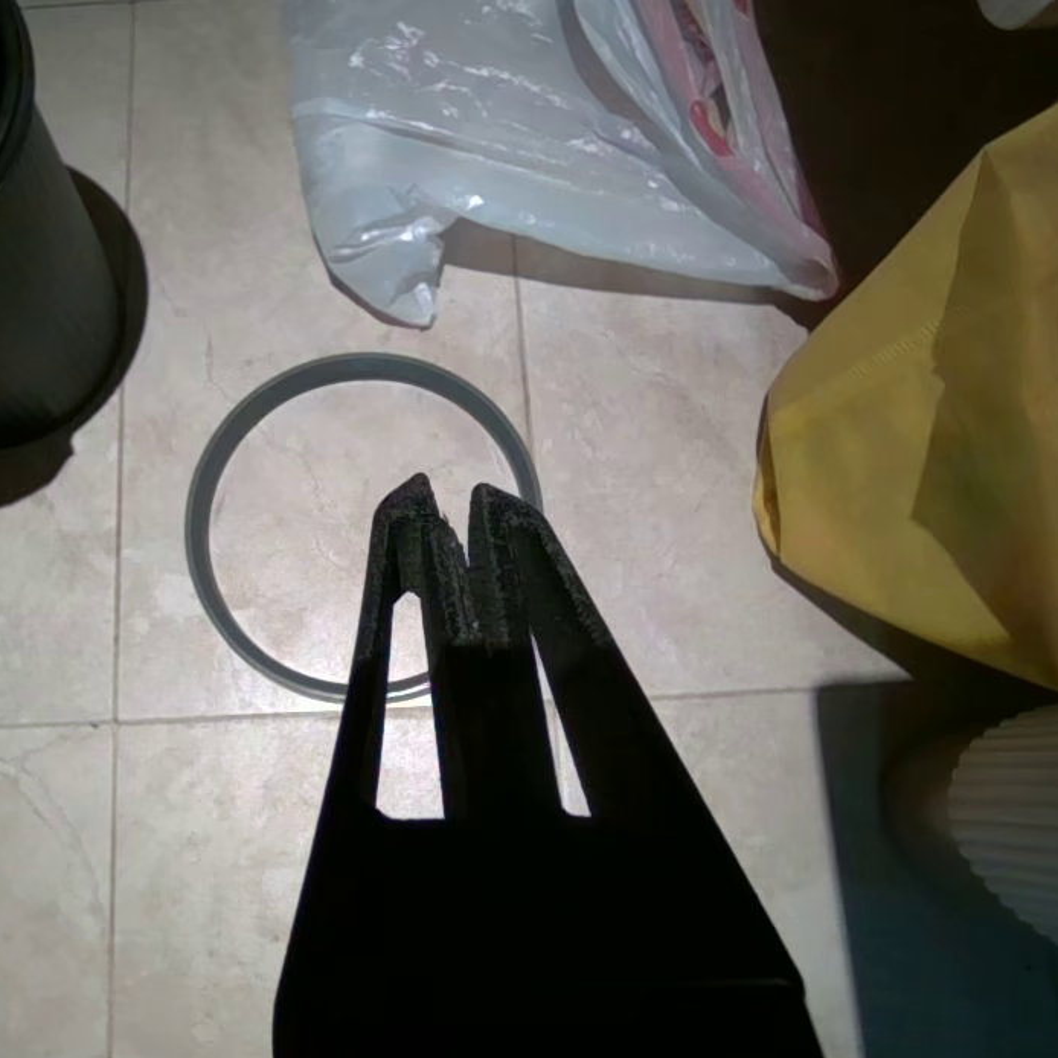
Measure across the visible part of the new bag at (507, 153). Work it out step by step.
Real size ≈ 34.4 cm
Endpoints: (299, 167), (789, 135)
Apparent size = √((789 - 299)² + (167 - 135)²) = 491 px
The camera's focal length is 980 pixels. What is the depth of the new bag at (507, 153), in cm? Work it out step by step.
Depth = focal length · real size / apparent size = 980 · 34.4 / 491 = 68.7 cm
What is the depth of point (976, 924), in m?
0.615
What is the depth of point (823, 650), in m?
0.660
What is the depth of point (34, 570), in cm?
69.2
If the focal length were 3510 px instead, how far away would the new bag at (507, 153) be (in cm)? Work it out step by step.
Depth = focal length · real size / apparent size = 3510 · 34.4 / 491 = 245.9 cm
